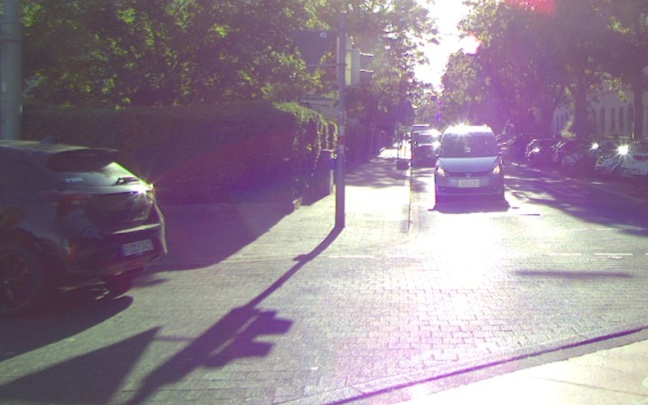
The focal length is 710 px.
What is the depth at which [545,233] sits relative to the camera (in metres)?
11.1

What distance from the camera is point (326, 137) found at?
19065 mm

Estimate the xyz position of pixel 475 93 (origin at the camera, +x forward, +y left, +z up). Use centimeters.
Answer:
(6816, -1488, 1028)

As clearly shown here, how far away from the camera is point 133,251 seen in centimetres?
662

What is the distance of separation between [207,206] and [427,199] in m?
6.27

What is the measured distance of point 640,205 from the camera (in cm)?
1516

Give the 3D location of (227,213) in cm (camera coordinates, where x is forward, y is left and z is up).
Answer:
(1326, 169, -16)

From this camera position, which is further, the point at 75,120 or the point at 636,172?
the point at 636,172

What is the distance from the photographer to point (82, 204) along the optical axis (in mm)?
6253

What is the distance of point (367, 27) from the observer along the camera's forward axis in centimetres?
4976

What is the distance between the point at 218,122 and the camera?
1320 cm

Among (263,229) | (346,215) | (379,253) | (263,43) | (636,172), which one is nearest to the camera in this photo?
(379,253)

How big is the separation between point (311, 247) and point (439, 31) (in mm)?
45495

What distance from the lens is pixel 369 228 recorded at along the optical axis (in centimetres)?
1199

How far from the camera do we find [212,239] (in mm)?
10848

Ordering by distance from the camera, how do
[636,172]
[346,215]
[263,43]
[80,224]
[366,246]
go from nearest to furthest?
1. [80,224]
2. [366,246]
3. [346,215]
4. [263,43]
5. [636,172]

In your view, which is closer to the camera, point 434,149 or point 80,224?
point 80,224

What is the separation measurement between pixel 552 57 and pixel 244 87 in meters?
20.9

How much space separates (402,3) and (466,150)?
3193 centimetres

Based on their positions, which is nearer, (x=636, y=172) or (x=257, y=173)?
(x=257, y=173)

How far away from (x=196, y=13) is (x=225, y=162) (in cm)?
689

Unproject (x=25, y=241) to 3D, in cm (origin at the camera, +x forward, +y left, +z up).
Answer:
(638, 242, -29)

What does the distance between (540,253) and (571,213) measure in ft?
15.7
